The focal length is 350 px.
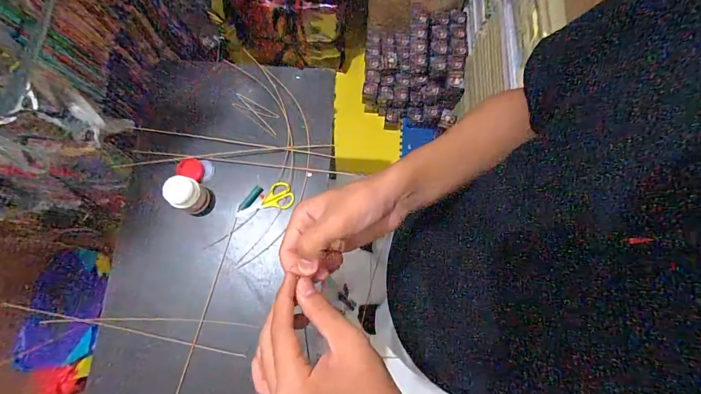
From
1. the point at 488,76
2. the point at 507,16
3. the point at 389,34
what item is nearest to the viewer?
the point at 507,16

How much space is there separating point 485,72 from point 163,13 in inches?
42.15

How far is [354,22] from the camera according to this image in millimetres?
1401

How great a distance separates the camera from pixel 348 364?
10.38 inches

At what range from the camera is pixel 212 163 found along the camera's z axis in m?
0.72

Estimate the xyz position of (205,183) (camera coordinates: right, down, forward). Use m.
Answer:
(-0.296, -0.028, 0.722)

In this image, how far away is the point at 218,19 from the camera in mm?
1347

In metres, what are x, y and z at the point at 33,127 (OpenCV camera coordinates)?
(-0.615, -0.135, 0.686)

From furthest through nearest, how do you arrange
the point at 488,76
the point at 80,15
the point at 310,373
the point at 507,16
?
the point at 488,76
the point at 507,16
the point at 80,15
the point at 310,373

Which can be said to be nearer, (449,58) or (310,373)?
(310,373)

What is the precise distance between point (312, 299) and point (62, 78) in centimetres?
72.4

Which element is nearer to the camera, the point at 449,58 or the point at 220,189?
the point at 220,189

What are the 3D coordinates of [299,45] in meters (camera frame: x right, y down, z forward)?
(-0.206, -0.607, 1.421)

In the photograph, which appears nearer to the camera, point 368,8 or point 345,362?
point 345,362

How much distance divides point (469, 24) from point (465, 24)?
0.02m

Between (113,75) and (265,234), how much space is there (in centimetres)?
52.4

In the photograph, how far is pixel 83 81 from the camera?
0.73 meters

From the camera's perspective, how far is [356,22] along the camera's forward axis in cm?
139.5

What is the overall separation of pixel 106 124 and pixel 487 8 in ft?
3.69

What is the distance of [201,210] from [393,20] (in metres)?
1.12

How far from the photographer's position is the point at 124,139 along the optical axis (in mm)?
792

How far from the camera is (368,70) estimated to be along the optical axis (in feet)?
4.80

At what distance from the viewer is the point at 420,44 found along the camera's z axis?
1356mm
